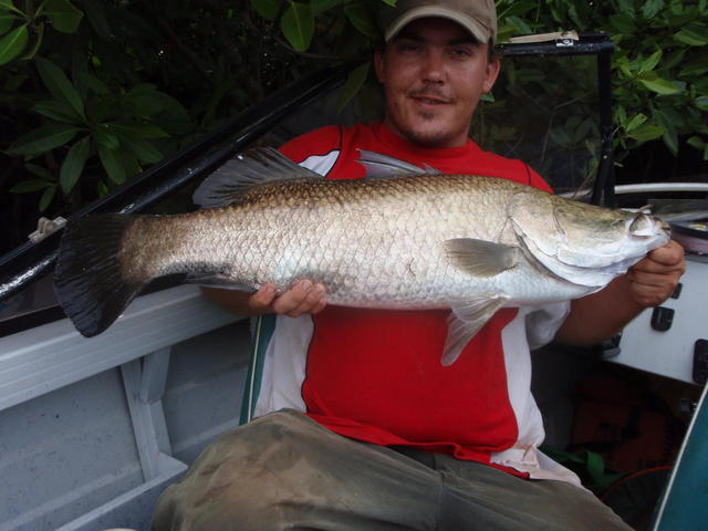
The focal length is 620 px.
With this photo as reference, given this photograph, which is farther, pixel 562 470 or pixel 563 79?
pixel 563 79

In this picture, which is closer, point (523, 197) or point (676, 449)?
point (523, 197)

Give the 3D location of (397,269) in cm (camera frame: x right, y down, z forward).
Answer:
(13, 1, 181)

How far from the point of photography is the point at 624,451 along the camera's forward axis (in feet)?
10.5

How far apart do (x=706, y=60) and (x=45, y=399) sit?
148 inches

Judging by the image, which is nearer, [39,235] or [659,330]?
[39,235]

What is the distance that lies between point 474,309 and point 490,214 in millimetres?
291

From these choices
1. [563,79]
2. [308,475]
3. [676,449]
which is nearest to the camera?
[308,475]

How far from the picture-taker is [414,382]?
1.94m

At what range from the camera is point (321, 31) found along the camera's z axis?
2.58 meters

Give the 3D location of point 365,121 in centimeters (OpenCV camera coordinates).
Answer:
(5, -60, 258)

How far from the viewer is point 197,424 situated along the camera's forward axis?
2.67 meters

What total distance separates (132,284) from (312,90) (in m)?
1.08

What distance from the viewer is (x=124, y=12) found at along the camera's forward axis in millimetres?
2426

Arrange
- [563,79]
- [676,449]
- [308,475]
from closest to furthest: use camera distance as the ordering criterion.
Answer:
[308,475] → [563,79] → [676,449]

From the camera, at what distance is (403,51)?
2219 millimetres

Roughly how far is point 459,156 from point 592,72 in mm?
712

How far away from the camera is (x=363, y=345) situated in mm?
1955

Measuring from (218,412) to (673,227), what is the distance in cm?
201

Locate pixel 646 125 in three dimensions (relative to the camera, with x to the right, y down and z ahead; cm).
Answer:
(154, -74, 324)

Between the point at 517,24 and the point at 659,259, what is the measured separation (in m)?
1.34

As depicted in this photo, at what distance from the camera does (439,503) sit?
1.85 meters

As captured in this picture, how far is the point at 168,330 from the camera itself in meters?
2.24
